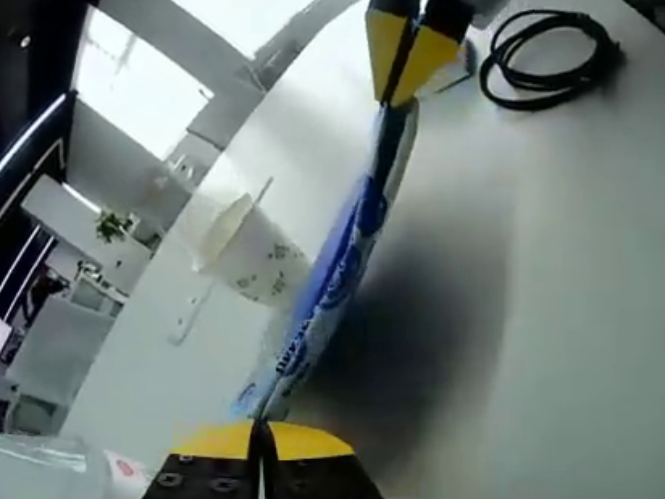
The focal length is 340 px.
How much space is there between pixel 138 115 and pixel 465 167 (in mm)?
4566

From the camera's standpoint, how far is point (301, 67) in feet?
3.597

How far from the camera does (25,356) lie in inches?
33.36

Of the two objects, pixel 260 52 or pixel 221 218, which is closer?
pixel 221 218

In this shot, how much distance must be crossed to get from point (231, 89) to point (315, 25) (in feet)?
3.681

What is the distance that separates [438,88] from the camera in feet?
1.052

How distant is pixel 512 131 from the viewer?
21.6 cm

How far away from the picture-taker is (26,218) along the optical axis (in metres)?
4.122

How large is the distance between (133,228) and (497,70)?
3422 millimetres

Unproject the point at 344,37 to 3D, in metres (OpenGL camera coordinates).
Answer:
(0.064, 0.634, -0.892)

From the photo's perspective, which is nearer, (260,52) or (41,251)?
(260,52)

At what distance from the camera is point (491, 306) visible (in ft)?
0.525

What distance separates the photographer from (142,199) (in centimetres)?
258.2

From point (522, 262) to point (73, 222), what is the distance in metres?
6.009

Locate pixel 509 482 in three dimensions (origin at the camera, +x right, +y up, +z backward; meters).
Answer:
(0.077, -0.089, -0.100)

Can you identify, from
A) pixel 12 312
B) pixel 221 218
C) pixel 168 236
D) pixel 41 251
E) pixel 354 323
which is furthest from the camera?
pixel 41 251

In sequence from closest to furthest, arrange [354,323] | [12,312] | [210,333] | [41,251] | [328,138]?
[354,323] < [210,333] < [328,138] < [12,312] < [41,251]

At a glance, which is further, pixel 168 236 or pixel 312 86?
pixel 168 236

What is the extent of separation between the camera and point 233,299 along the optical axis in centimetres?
36.4

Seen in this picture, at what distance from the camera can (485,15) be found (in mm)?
123

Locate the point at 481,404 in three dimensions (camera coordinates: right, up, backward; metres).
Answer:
(0.070, -0.067, -0.132)

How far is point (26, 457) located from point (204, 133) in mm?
1534

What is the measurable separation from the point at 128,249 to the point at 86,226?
8.643 feet
